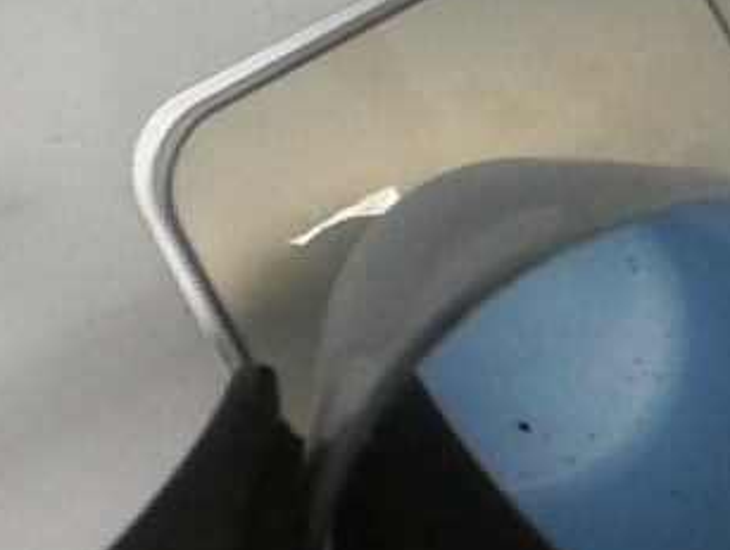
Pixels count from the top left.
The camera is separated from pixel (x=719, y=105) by 271 mm.
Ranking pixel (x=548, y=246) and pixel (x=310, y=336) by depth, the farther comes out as pixel (x=310, y=336).
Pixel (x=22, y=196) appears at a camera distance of 290 mm.
